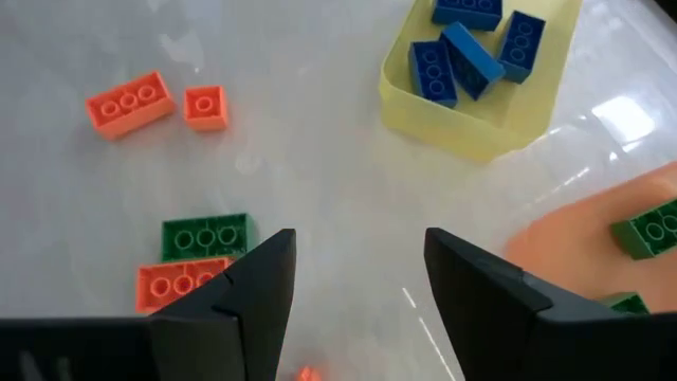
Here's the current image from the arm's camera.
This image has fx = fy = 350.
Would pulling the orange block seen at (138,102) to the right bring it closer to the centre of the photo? yes
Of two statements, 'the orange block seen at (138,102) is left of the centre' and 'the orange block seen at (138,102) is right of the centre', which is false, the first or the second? the second
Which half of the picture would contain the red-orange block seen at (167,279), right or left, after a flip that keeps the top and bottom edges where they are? right
